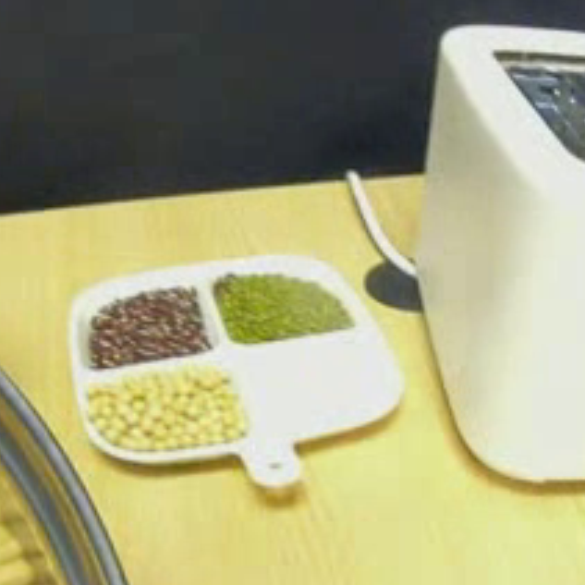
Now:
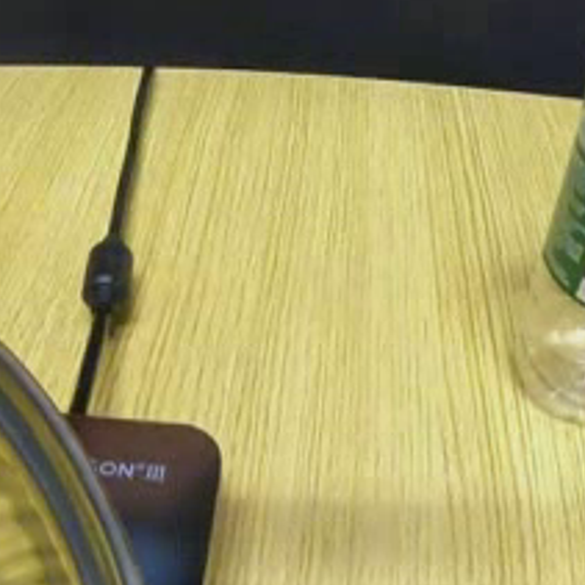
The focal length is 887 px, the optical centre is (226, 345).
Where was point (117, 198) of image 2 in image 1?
out of view
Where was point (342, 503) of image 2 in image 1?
out of view
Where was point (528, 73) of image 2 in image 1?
[4, 191]
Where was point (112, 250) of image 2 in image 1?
out of view
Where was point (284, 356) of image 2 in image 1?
out of view
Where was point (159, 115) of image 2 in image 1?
out of view
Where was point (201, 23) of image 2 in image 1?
out of view
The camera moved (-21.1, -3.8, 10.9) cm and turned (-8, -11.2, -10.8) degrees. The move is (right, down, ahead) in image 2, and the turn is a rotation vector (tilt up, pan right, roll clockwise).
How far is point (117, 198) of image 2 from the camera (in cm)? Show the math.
In image 1: out of view, so can't triangulate
Depth ~ 40.9 cm
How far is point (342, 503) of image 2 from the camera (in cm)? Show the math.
In image 1: out of view, so can't triangulate
Depth ~ 29.2 cm
